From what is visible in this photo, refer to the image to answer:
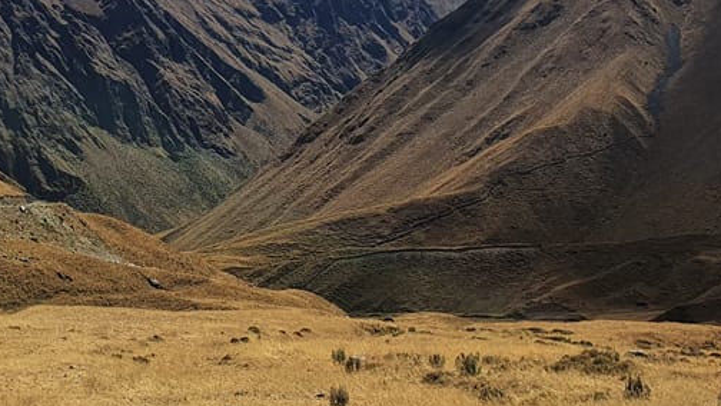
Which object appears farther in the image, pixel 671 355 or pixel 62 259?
pixel 62 259

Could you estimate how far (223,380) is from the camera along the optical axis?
74.4ft

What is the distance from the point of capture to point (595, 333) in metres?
48.7

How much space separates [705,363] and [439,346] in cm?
807

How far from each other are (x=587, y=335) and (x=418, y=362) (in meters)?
22.1

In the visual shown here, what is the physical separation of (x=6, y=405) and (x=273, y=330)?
900 inches

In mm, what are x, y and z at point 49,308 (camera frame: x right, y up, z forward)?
(-15919, -5455, 47817)

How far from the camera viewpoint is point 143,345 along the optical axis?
31.5m

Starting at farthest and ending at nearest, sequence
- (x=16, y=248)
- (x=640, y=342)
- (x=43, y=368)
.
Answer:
(x=16, y=248) → (x=640, y=342) → (x=43, y=368)

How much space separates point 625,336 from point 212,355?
2465 centimetres

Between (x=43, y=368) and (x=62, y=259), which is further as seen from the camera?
(x=62, y=259)

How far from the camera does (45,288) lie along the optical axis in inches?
2155

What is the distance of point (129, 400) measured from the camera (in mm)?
19332

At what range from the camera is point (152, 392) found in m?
20.7

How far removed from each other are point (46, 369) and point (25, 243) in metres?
40.1

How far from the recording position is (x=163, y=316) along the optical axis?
46693 mm

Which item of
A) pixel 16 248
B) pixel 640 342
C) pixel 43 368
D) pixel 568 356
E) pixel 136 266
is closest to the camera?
pixel 43 368

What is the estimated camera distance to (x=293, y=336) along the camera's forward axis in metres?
38.5

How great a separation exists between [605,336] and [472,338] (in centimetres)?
989

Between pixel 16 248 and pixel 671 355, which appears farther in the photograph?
pixel 16 248

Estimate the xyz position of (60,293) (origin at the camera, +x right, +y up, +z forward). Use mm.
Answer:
(-17594, -5415, 54907)

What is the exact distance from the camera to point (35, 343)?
30.6m

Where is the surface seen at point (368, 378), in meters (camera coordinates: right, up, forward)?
(0.11, -4.22, 23.87)
